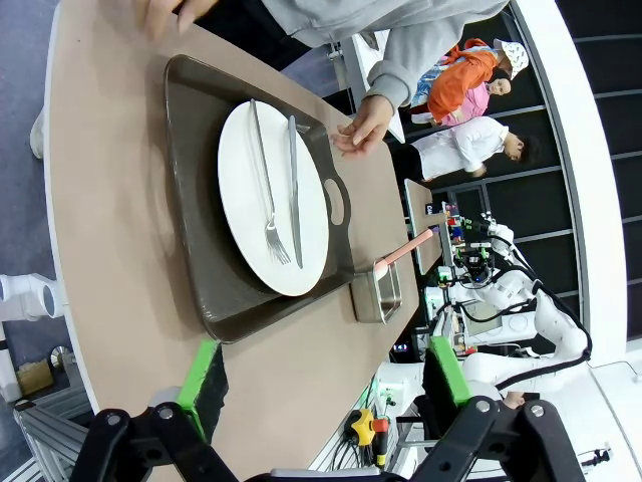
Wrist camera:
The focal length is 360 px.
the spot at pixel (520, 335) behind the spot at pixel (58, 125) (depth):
389.3 cm
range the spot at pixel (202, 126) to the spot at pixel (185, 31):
12.7 cm
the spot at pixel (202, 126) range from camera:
36.8 cm
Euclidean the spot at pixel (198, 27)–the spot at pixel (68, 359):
110.2 cm
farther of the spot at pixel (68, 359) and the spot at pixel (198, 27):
The spot at pixel (68, 359)
